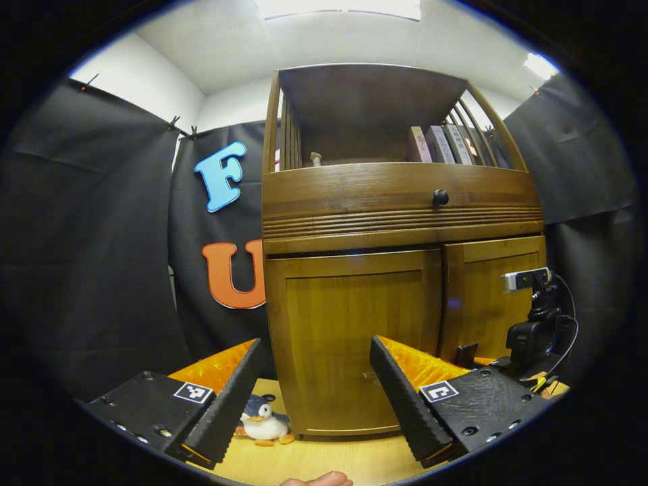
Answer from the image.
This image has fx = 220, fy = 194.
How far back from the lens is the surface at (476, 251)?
28.0 centimeters

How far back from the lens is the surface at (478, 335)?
27.1 centimeters

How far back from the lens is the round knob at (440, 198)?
27.8 centimeters

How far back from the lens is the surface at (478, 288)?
27.7 centimeters

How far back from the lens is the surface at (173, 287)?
73.8 centimeters

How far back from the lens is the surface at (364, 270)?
29.3 centimeters

